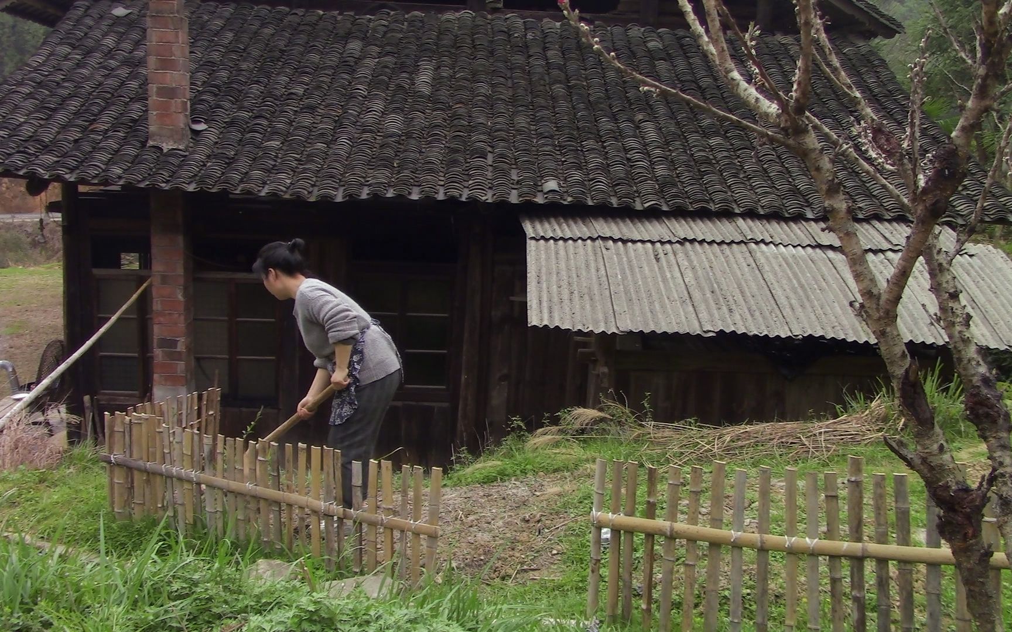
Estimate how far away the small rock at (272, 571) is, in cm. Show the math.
Opposite edges: (247, 569), (297, 571)
Actual size ≈ 22.6 cm
Apparent size = √((297 − 247)² + (571 − 569)²) = 50 px
Focal length ≈ 760 px
Depth = focal length × actual size / apparent size = 760 × 22.6 / 50 = 343.5 cm
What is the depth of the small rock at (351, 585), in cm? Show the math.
Opposite edges: (325, 591), (394, 584)
Actual size ≈ 30.8 cm
Apparent size = √((394 − 325)² + (591 − 584)²) = 69 px
Depth = focal length × actual size / apparent size = 760 × 30.8 / 69 = 339.2 cm
